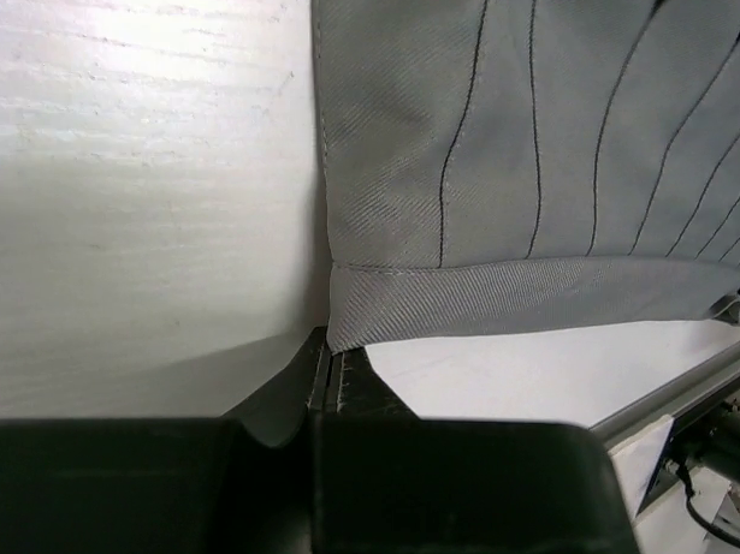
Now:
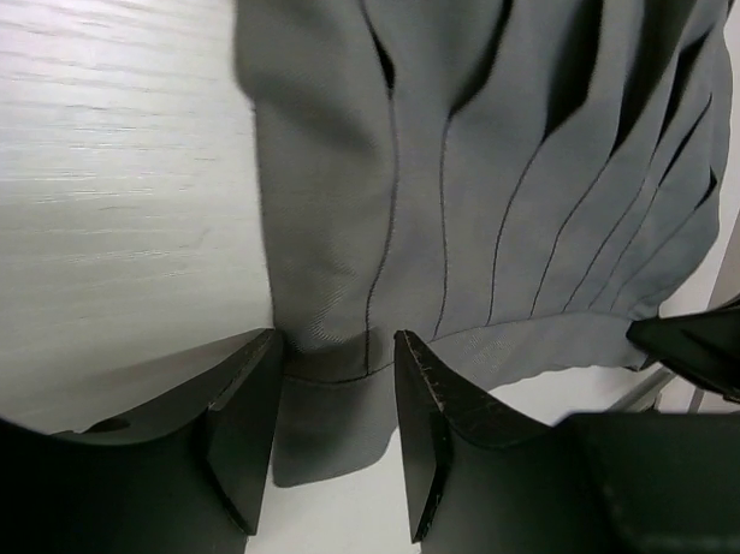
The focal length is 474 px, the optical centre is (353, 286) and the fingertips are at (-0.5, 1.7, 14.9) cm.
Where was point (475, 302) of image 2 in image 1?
[575, 218]
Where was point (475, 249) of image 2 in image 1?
[573, 150]
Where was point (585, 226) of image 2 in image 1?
[699, 140]
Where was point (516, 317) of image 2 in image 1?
[620, 250]
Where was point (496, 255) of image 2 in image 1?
[596, 163]
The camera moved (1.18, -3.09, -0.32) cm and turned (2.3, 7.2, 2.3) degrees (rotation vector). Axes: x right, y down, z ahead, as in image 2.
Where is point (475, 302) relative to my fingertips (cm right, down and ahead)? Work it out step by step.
In image 1: (575, 218)
Lens distortion: small
With the camera's turn undone = (575, 218) rotated by (-2.3, -7.2, -2.3) degrees = (503, 233)
Parallax in y = 233 - 302 = -69 px
Pixels from centre = 233 - 286 = -53 px
Depth = (focal length * move down - pixels from centre * move ahead) / parallax = (474 * (-3.09) - (-53) * (-0.32)) / (-69) = (-1464.66 - 16.96) / (-69) = -1481.62 / (-69) = 21.5 cm
Right of the camera = (x - centre x) * depth / focal length = (475 - 353) * 21.5 / 474 = 5.5 cm
Down from the camera = (y - centre y) * depth / focal length = (302 - 286) * 21.5 / 474 = 0.7 cm
From the fingertips = (right, down, depth) - fingertips = (5.5, 0.7, 21.5) - (-0.5, 1.7, 14.9) = (6.0, -1.0, 6.6) cm
Between the fingers? no
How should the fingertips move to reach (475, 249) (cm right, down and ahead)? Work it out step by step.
In image 1: (573, 150)
Lens distortion: small
With the camera's turn undone = (573, 150) rotated by (-2.3, -7.2, -2.3) degrees = (498, 169)
Parallax in y = 169 - 249 = -80 px
Pixels from centre = 169 - 286 = -117 px
Depth = (focal length * move down - pixels from centre * move ahead) / parallax = (474 * (-3.09) - (-117) * (-0.32)) / (-80) = (-1464.66 - 37.44) / (-80) = -1502.1 / (-80) = 18.8 cm
Right of the camera = (x - centre x) * depth / focal length = (475 - 353) * 18.8 / 474 = 4.8 cm
Down from the camera = (y - centre y) * depth / focal length = (249 - 286) * 18.8 / 474 = -1.5 cm
From the fingertips = (right, down, depth) - fingertips = (4.8, -1.5, 18.8) - (-0.5, 1.7, 14.9) = (5.3, -3.2, 3.9) cm
Between the fingers? no
